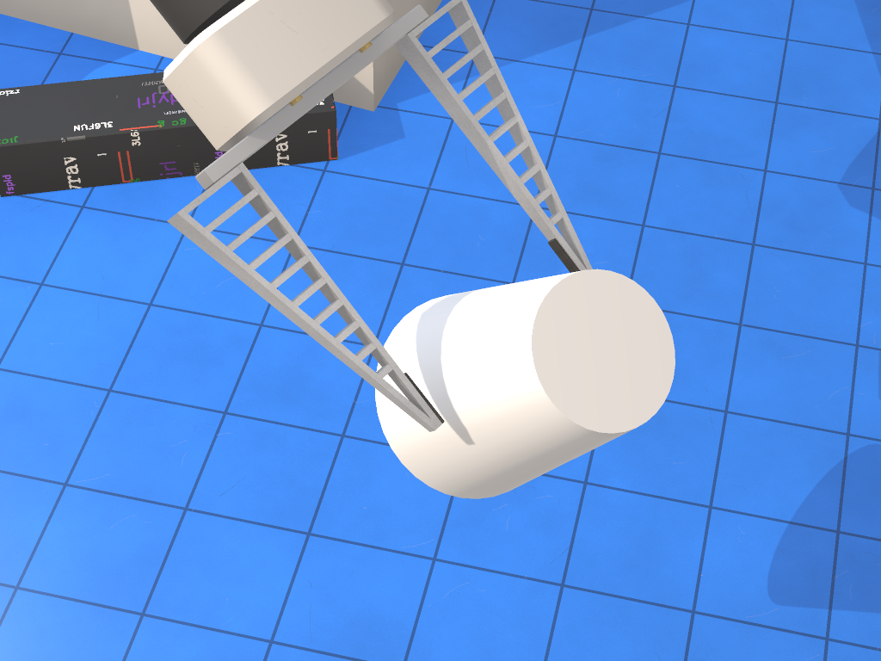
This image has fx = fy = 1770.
> Based on this photo, what's the distance between pixel <107, 80> and pixel <665, 91>?
1. 31.9 cm
2. 56.6 cm
1
> If you stretched a string from pixel <394, 82> straight to the cup at pixel <526, 378>, how long would it be?
1. 30.3 cm
2. 118.8 cm
3. 47.8 cm
4. 75.4 cm
3
> the depth at pixel <517, 304>?
1. 59.8 cm
2. 123.3 cm
1
